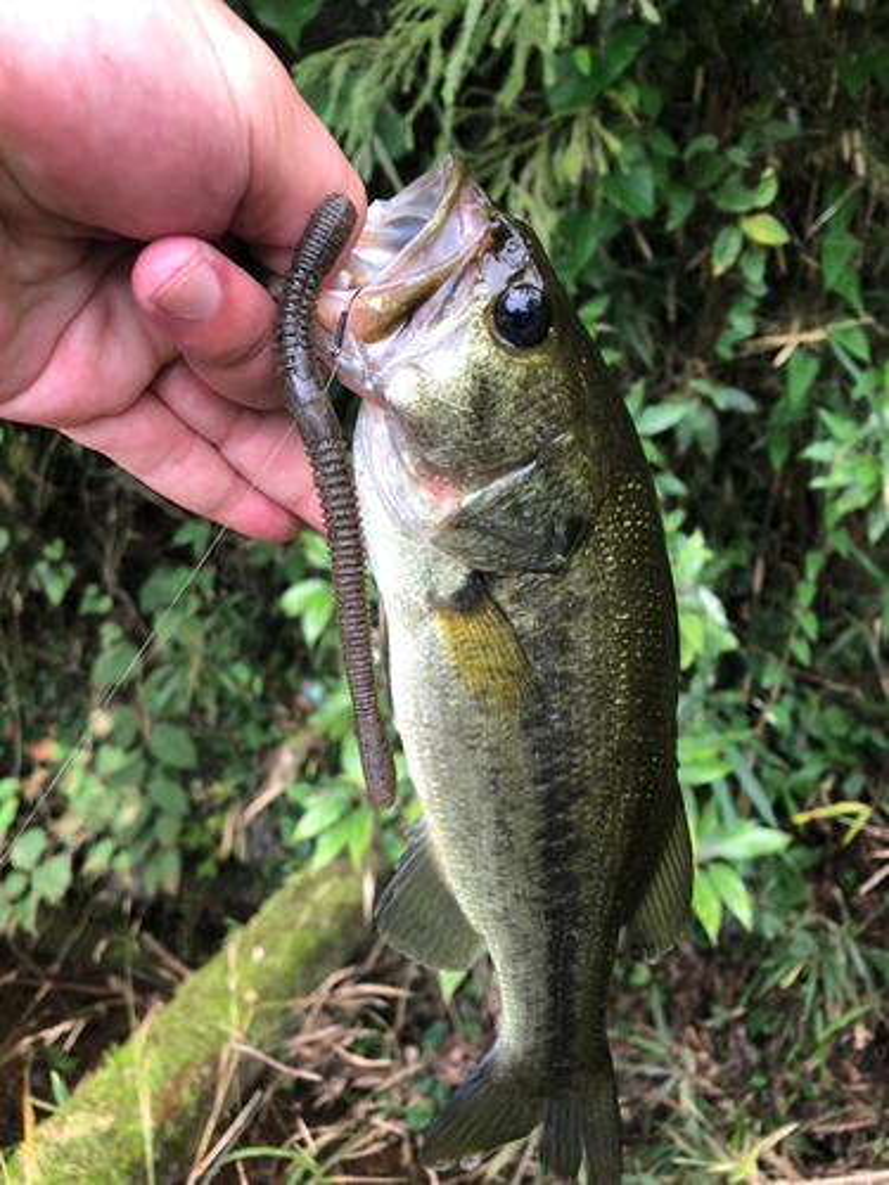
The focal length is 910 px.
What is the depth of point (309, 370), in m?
0.175
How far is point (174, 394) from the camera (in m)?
0.239
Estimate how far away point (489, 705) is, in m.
0.200
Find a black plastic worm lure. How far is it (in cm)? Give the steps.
Location: (333, 475)
Opposite edges: (314, 214), (375, 802)
Span in pixels = √((375 - 314)² + (802 - 214)²) = 591 px
True span ≈ 11.3 cm
Depth = focal length × true span / span in pixels = 910 × 11.3 / 591 = 17.4 cm
